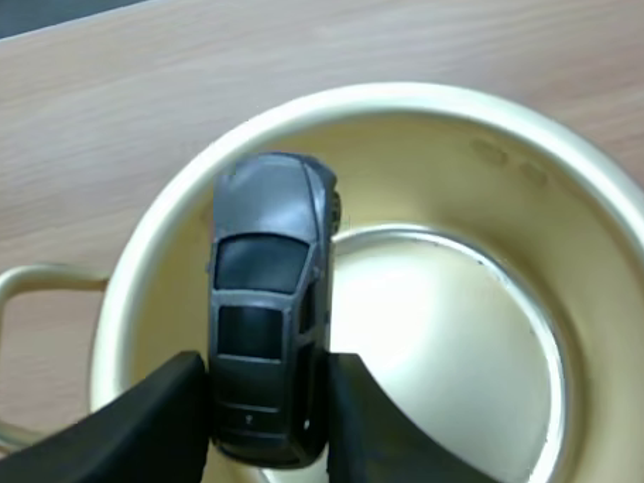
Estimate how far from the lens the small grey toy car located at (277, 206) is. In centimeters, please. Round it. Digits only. 11
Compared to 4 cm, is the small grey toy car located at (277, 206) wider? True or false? False.
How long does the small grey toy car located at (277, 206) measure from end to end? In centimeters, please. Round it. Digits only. 7
